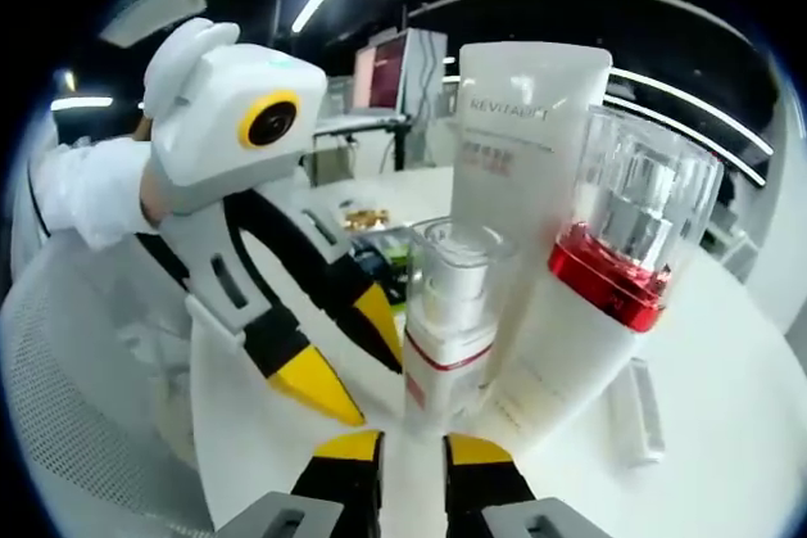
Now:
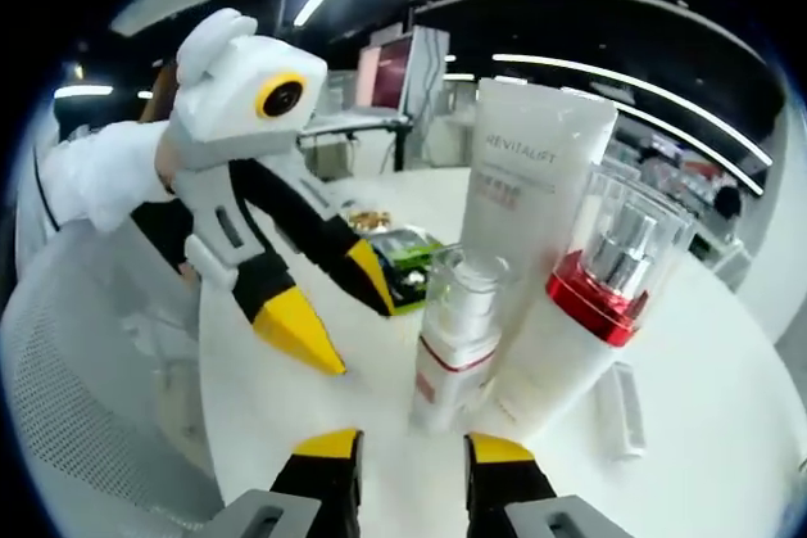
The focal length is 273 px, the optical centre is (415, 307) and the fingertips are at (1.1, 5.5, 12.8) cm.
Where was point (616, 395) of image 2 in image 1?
[631, 394]
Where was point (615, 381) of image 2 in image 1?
[630, 379]
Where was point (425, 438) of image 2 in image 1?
[420, 445]
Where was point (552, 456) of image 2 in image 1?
[559, 463]
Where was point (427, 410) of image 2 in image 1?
[419, 416]
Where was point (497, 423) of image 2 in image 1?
[498, 429]
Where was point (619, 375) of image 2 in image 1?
[635, 372]
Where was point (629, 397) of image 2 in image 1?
[646, 396]
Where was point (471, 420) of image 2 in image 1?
[471, 426]
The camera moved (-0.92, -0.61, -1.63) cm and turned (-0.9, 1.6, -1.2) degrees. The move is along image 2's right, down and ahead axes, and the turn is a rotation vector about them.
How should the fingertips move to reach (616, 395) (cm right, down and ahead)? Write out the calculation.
Match in image 1: (631, 394)
Lens distortion: too large to triangulate
Depth by eye: about 16.5 cm
Right of the camera: about 15.9 cm
Down from the camera: about 6.9 cm
From the fingertips = (right, down, depth) - fingertips = (15.9, 6.9, 16.5) - (1.1, 5.5, 12.8) = (14.8, 1.4, 3.7) cm
Is that point where the fingertips would close? no
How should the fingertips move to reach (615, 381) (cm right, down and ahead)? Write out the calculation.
Match in image 1: (630, 379)
Lens distortion: too large to triangulate
Depth by eye: about 17.1 cm
Right of the camera: about 16.1 cm
Down from the camera: about 6.0 cm
From the fingertips = (right, down, depth) - fingertips = (16.1, 6.0, 17.1) - (1.1, 5.5, 12.8) = (15.0, 0.5, 4.3) cm
Is that point where the fingertips would close? no
